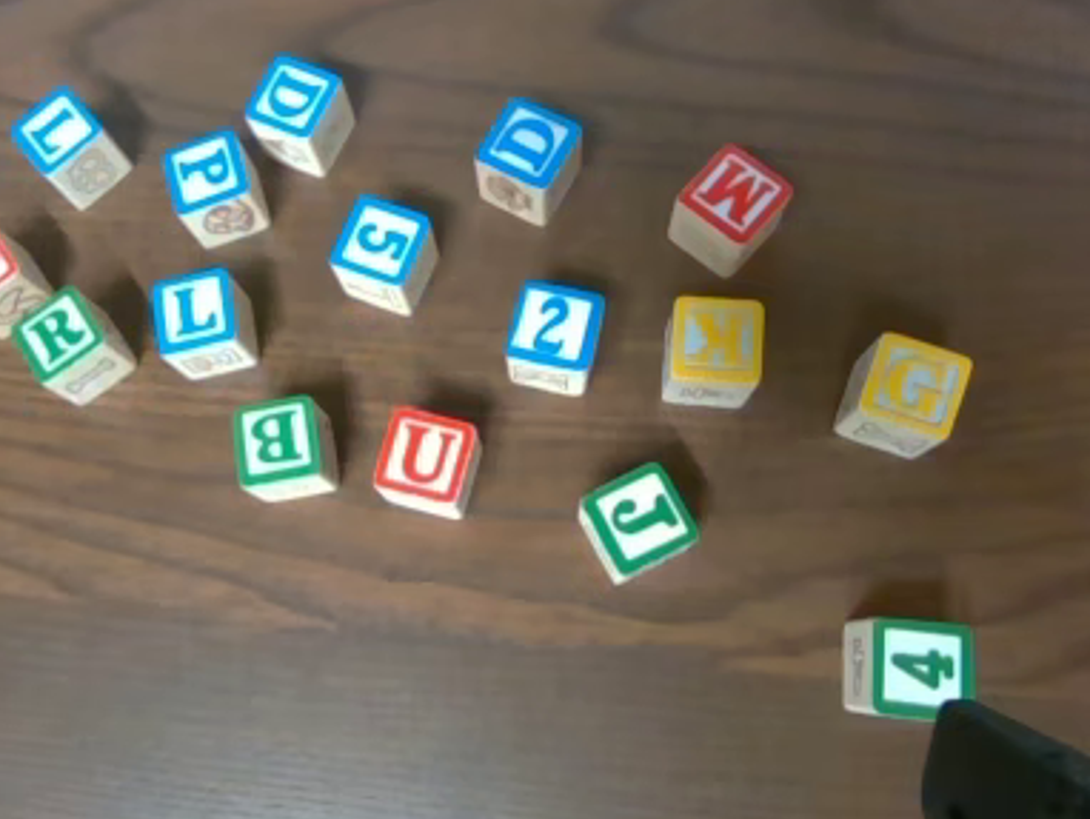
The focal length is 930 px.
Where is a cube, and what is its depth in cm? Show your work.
Position in the image: (905, 386)
Edges: (887, 449), (920, 342)
Size in pixels = sqrt((920 - 887)^2 + (449 - 342)^2) = 112 px
True size ≈ 3.7 cm
Depth = focal length * true size / size in pixels = 930 * 3.7 / 112 = 30.7 cm
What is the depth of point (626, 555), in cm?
30.8
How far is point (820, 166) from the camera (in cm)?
36.0
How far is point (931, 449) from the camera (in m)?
0.33
